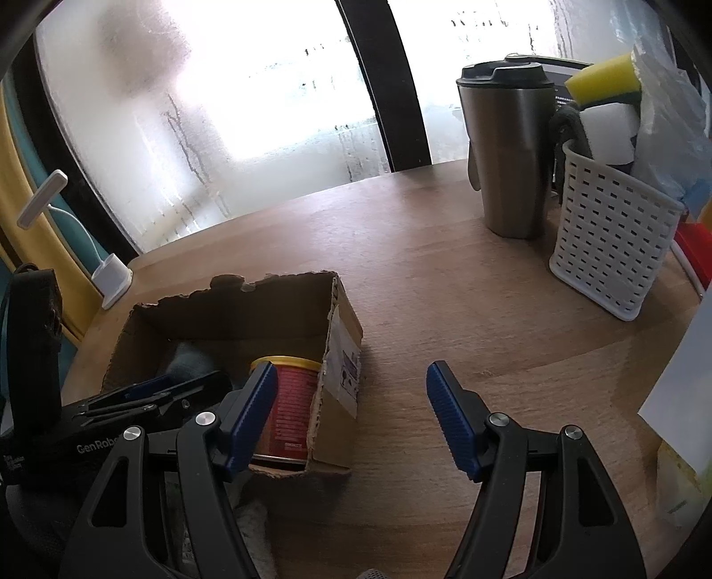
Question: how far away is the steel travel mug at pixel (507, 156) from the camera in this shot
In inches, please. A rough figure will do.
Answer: 7

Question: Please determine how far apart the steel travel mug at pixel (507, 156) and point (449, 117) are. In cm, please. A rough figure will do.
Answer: 25

